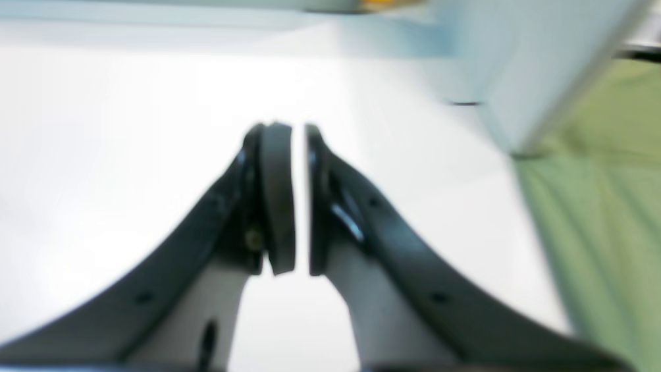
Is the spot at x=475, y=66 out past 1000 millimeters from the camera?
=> nope
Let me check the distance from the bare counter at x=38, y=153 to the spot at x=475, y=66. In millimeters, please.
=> approximately 545 millimeters
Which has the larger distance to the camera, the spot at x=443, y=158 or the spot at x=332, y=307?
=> the spot at x=443, y=158
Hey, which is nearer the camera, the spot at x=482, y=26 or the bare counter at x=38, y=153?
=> the bare counter at x=38, y=153
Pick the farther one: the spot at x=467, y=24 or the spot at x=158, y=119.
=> the spot at x=467, y=24
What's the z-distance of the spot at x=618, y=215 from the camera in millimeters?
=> approximately 412 millimeters
